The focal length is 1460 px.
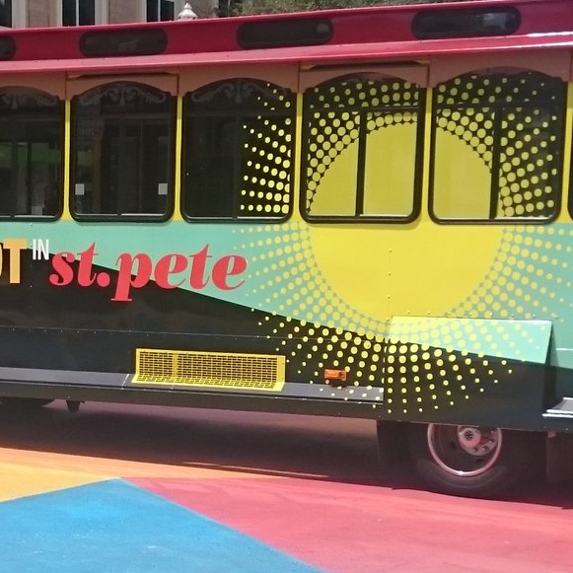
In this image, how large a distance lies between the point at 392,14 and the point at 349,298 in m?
2.04

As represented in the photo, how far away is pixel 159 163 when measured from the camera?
11229 mm

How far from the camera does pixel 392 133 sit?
33.5 feet

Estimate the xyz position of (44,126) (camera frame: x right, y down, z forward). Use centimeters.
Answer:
(-190, -126, 1169)

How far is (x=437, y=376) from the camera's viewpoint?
10.00 metres

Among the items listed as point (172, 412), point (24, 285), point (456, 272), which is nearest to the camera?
point (456, 272)

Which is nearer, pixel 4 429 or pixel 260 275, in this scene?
pixel 260 275

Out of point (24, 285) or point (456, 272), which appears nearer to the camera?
point (456, 272)

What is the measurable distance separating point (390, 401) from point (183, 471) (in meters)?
1.89

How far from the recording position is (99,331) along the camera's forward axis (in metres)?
11.5

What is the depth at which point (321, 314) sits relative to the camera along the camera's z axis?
10524 millimetres

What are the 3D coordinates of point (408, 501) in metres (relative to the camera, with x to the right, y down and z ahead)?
(0.84, 1.49, 10.01)

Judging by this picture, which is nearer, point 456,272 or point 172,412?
point 456,272

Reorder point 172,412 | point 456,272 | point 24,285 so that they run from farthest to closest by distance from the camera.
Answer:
point 172,412 → point 24,285 → point 456,272

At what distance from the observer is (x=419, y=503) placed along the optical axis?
32.6 feet

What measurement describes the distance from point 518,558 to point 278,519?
1754 mm

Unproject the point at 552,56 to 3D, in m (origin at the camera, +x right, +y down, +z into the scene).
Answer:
(1.75, -1.51, 9.56)

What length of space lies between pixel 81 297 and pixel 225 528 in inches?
125

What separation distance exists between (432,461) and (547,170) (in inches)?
88.7

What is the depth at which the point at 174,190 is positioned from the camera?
36.6 feet

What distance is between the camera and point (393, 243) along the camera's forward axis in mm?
10209

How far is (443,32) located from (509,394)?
256cm

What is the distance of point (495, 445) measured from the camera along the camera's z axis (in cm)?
1009
